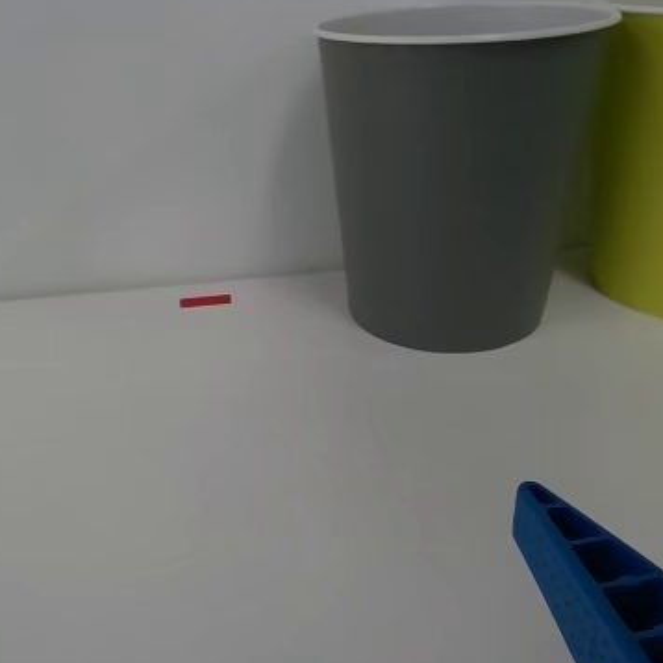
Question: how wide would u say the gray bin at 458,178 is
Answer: ~6.6 inches

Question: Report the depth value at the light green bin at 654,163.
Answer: ~20.7 inches

